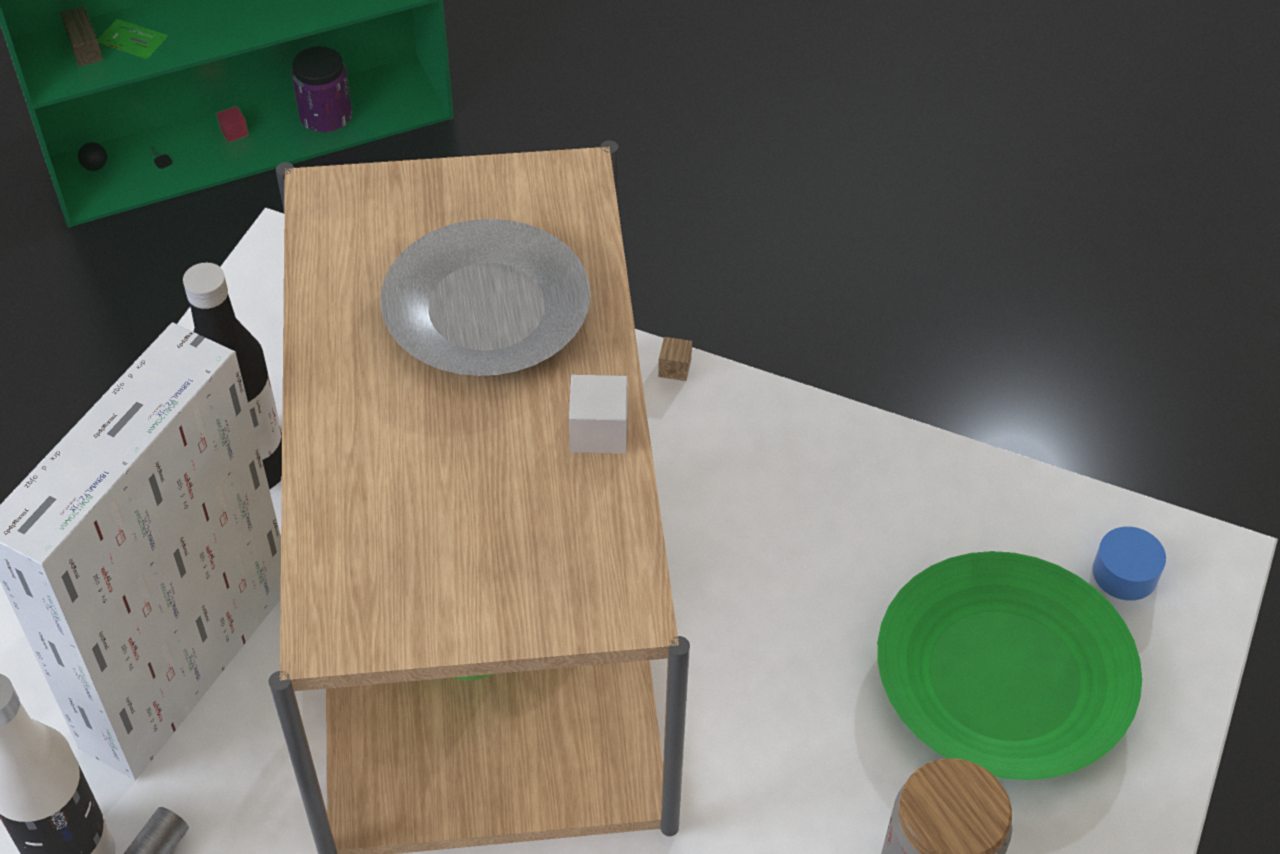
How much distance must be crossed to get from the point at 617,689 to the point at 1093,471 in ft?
4.160

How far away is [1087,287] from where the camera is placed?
272.1cm

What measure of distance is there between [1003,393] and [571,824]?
4.594 feet

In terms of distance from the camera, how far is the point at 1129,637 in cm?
144.4

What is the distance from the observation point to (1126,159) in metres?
2.883

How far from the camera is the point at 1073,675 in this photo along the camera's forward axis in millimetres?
1447

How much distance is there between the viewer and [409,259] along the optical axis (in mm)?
1345

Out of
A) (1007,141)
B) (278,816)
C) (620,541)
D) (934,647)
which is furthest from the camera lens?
(1007,141)

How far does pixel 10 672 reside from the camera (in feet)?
4.735

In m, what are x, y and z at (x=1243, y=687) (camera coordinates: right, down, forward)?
(0.741, 0.320, 2.319)

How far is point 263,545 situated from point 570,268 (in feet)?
1.047

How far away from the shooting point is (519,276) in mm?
1350

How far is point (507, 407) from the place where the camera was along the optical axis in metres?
1.282

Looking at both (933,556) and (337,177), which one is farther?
(933,556)

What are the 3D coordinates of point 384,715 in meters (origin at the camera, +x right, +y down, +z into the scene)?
(-0.190, 0.215, 1.407)

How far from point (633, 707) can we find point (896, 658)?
0.205m

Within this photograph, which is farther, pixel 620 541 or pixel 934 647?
pixel 934 647

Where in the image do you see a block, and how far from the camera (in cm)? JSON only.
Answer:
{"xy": [598, 414], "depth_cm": 123.2}
